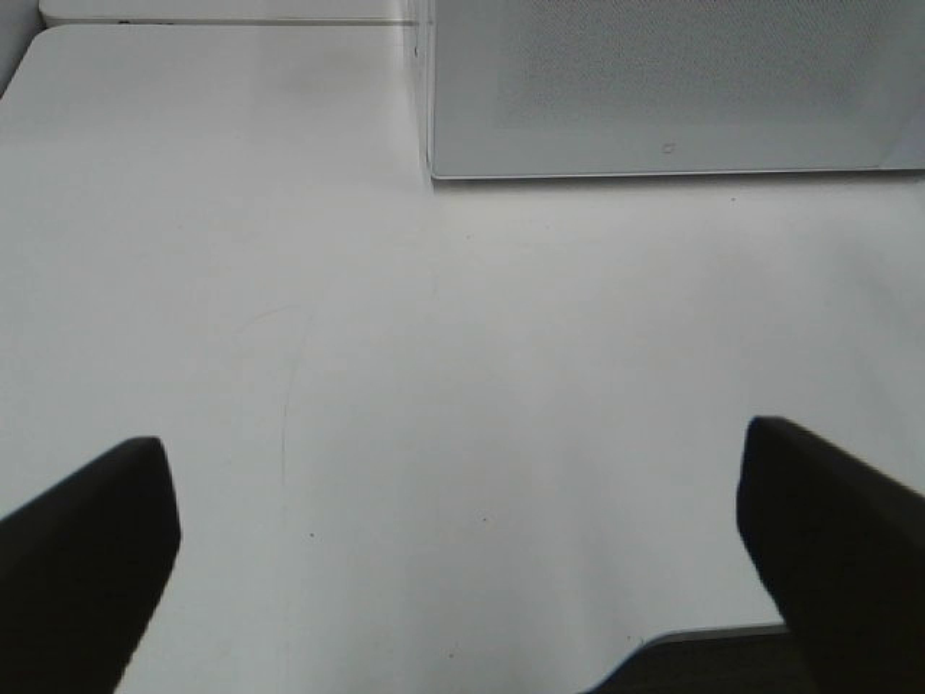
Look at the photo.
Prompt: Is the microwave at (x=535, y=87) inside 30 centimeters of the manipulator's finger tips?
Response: Nope

